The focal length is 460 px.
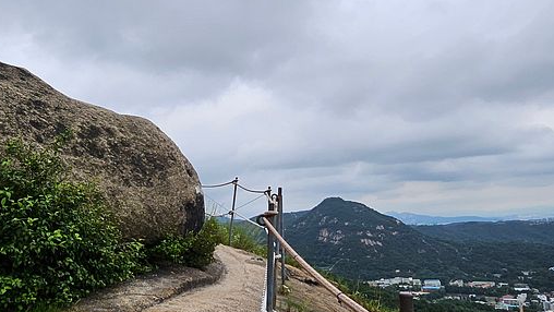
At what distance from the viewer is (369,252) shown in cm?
3135

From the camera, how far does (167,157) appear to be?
8104mm

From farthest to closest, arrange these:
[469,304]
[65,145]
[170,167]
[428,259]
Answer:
[428,259] → [469,304] → [170,167] → [65,145]

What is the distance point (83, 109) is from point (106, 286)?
10.7ft

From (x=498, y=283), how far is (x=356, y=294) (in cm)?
1327

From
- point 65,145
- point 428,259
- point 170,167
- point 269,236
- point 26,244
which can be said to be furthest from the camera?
point 428,259

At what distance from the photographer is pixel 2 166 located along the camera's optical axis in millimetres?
4895

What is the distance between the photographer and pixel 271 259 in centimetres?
363

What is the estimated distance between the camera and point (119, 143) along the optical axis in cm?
742

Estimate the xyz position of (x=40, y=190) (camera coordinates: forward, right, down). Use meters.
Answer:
(5.08, -2.80, 0.41)

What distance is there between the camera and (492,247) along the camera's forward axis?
121 ft

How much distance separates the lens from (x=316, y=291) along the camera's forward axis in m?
8.45

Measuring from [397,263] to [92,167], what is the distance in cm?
2444

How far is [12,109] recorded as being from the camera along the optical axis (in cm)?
606

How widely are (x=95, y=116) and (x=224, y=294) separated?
3.66 meters

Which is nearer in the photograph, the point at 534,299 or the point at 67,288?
the point at 67,288

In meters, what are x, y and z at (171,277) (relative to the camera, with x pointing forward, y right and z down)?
(6.71, -1.61, 1.82)

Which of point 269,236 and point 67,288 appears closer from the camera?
point 269,236

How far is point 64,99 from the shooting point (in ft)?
23.8

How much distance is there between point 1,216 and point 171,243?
3162 millimetres

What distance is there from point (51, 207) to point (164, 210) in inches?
94.6

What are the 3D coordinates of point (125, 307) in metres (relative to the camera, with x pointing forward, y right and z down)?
(5.26, -1.82, 1.79)

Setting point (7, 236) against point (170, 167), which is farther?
point (170, 167)
